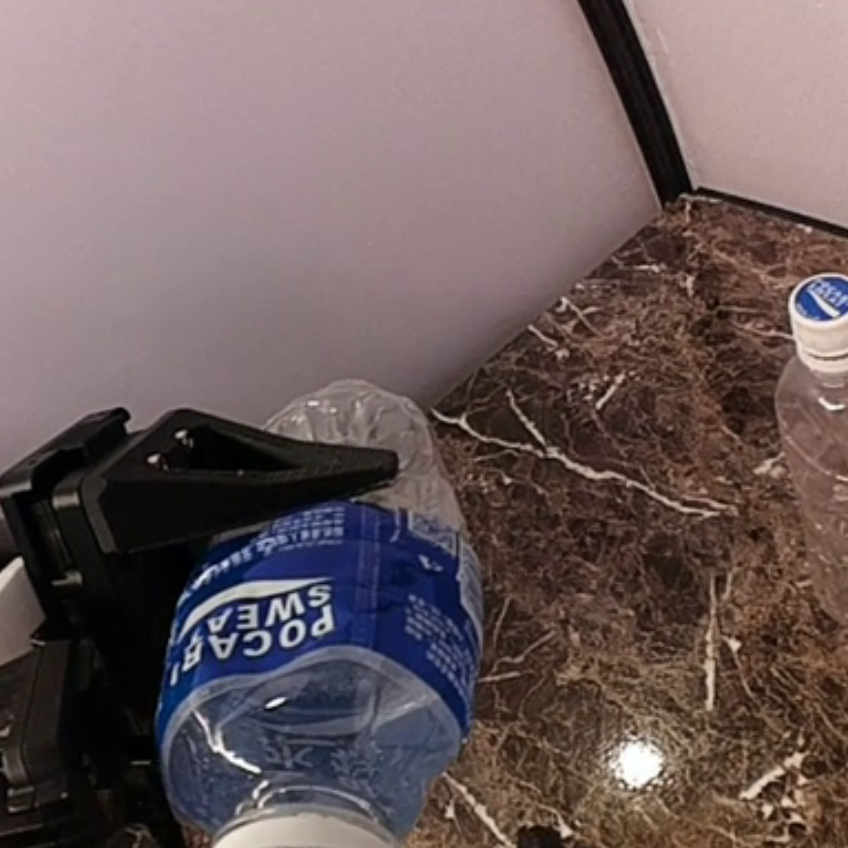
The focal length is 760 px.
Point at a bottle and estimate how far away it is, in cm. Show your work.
Position in the image: (326, 627)
Opposite edges: (163, 674), (468, 719)
Size in pixels = √((468 - 163)² + (719 - 674)²) = 308 px
Physical size ≈ 5.9 cm
Distance from the camera = focal length × physical size / size in pixels = 760 × 5.9 / 308 = 14.6 cm
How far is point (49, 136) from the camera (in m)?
0.481
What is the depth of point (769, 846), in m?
0.299
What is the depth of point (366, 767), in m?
0.123
